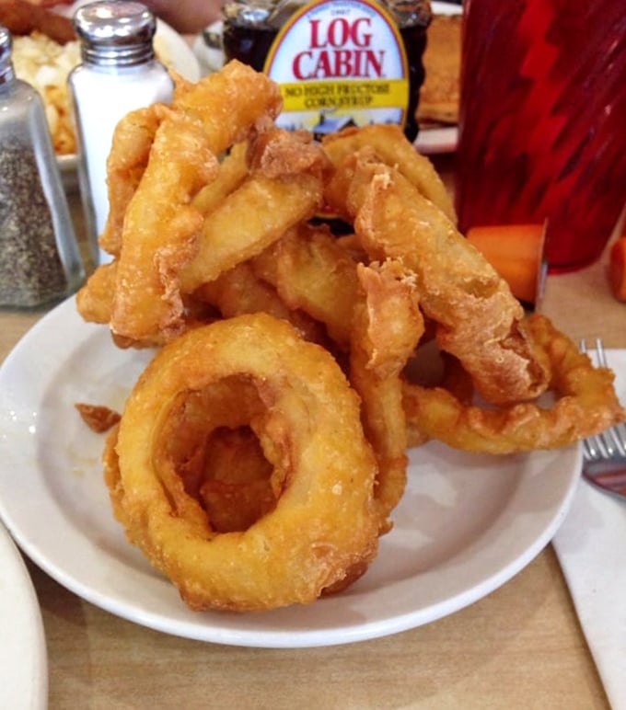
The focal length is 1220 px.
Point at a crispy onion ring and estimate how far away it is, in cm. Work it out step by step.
Position in the image: (295, 454)
Opposite edges: (215, 325), (282, 603)
Span in the image = sqrt((282 - 215)^2 + (603 - 325)^2) = 286 px
Actual span: about 8.7 cm
Depth = focal length * actual span / span in the image = 1220 * 8.7 / 286 = 37.1 cm
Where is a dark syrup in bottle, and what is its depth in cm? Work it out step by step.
Position in the image: (265, 35)
Opposite edges: (223, 37), (423, 75)
Span in the image = sqrt((423 - 223)^2 + (75 - 37)^2) = 204 px
Actual span: about 8.5 cm
Depth = focal length * actual span / span in the image = 1220 * 8.5 / 204 = 50.8 cm
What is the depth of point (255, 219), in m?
0.40
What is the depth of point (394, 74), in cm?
51.9
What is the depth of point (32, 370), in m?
0.44
